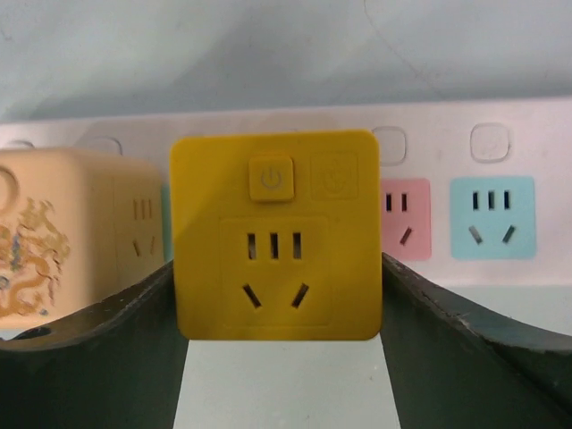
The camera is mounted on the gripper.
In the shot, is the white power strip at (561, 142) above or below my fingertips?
Above.
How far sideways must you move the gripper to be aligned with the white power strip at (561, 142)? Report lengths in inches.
4 right
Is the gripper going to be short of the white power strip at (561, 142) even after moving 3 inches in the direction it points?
No.
